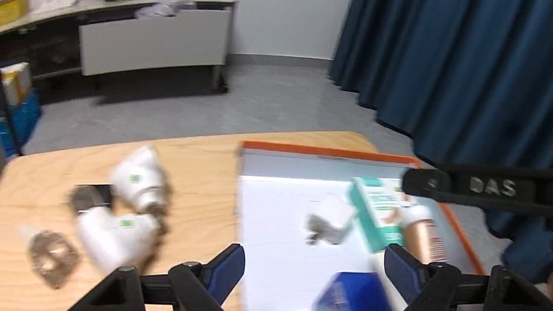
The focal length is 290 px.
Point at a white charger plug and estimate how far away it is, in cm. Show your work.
Position in the image: (329, 220)
Endpoints: (324, 241), (338, 197)
Apparent size = sqrt((338 - 324)**2 + (241 - 197)**2) = 46 px
Real size ~ 4.4 cm
Depth = focal length * real size / apparent size = 290 * 4.4 / 46 = 27.7 cm
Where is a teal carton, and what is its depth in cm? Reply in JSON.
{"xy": [376, 212], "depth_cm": 28.5}
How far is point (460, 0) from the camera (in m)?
0.93
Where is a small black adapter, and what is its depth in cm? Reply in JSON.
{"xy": [91, 196], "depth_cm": 23.0}
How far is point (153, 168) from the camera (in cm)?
23.9
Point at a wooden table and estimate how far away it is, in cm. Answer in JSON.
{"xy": [190, 156], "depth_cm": 32.7}
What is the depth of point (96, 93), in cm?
104.5
